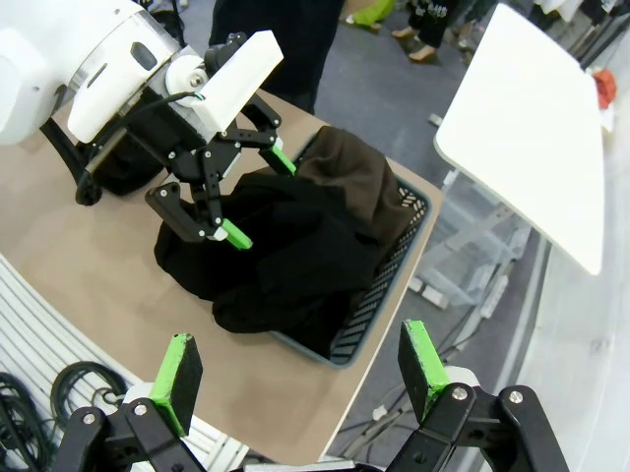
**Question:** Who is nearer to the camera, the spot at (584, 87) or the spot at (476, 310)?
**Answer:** It looks like the spot at (584, 87) is nearer.

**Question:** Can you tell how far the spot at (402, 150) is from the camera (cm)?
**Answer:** Roughly 186.5 centimetres from the viewpoint.

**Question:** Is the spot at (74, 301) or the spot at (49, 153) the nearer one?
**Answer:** That's the spot at (74, 301).

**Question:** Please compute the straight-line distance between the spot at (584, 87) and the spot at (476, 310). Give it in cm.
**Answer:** It comes to 118.5 centimetres.

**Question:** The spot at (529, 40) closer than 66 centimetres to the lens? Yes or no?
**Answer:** No.

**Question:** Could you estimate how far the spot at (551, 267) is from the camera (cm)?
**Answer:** The depth is 171.4 centimetres.

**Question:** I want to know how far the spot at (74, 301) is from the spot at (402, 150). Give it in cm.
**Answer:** ~172.7 centimetres

